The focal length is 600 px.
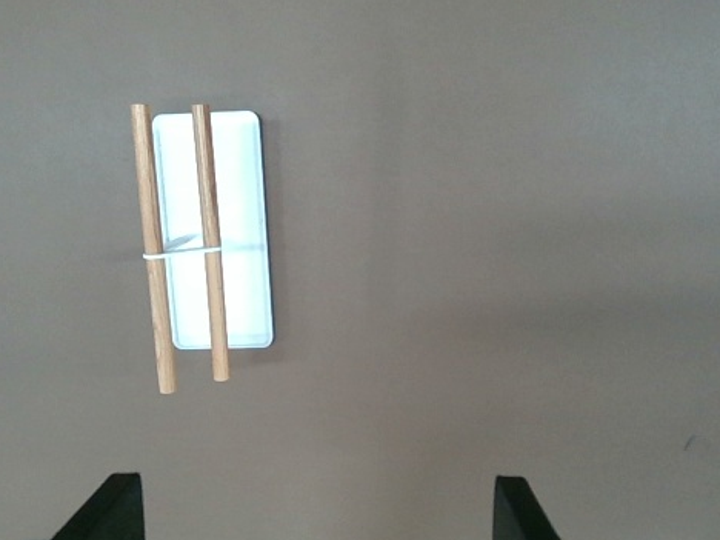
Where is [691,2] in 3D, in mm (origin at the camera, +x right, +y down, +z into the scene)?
(316, -255, 572)

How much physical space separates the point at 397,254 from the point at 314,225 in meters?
0.09

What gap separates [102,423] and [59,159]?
0.947 feet

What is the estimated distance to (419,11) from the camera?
1.896ft

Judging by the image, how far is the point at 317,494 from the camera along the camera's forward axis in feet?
2.17

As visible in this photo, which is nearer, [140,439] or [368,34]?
[368,34]

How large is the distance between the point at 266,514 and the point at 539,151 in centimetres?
49.2

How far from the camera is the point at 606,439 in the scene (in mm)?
645

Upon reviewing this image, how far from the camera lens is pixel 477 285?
2.033 ft

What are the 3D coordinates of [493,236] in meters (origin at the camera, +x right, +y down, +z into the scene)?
(0.136, -0.034, 0.611)

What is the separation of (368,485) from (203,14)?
1.707 feet

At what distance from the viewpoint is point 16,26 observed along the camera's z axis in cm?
58.7

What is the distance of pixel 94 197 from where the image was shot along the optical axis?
2.010ft

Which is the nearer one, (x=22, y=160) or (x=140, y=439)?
(x=22, y=160)

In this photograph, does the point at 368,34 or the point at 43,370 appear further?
the point at 43,370

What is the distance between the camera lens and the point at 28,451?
660 millimetres

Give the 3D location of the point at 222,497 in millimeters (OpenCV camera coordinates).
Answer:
(-156, 258, 665)

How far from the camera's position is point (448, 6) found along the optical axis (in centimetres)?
57.7

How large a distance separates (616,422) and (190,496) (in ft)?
1.57

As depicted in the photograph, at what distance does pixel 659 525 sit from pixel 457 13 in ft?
1.94

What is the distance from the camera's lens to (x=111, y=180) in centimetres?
60.9
